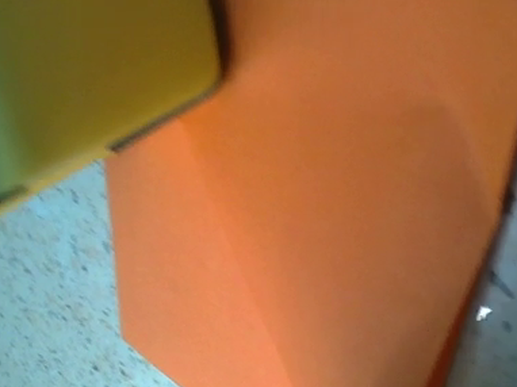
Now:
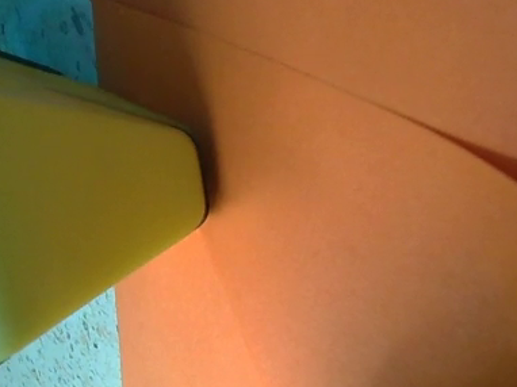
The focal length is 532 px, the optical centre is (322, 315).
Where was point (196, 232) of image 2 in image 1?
[177, 123]
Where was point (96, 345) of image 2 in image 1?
[86, 268]
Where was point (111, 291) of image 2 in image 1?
[100, 204]
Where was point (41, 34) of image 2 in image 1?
out of view
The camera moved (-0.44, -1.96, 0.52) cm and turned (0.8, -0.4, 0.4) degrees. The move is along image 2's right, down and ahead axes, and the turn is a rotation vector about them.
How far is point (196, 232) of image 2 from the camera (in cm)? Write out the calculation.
In image 1: (177, 123)
Lens distortion: small
With the camera's turn undone = (177, 123) rotated by (-0.8, 0.4, -0.4) degrees = (180, 133)
Parallax in y = 133 − 232 = -99 px
Pixels from centre = 133 − 315 = -182 px
Depth = (focal length × move down − pixels from centre × move ahead) ÷ parallax = (532 × (-1.96) − (-182) × 0.52) ÷ (-99) = (-1042.72 − (-94.64)) ÷ (-99) = -948.08 ÷ (-99) = 9.6 cm
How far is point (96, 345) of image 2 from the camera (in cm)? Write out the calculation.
In image 1: (86, 268)
Lens distortion: small
With the camera's turn undone = (86, 268) rotated by (-0.8, 0.4, -0.4) degrees = (90, 277)
Parallax in y = 277 − 345 = -68 px
Pixels from centre = 277 − 315 = -38 px
Depth = (focal length × move down − pixels from centre × move ahead) ÷ parallax = (532 × (-1.96) − (-38) × 0.52) ÷ (-68) = (-1042.72 − (-19.76)) ÷ (-68) = -1022.96 ÷ (-68) = 15.0 cm
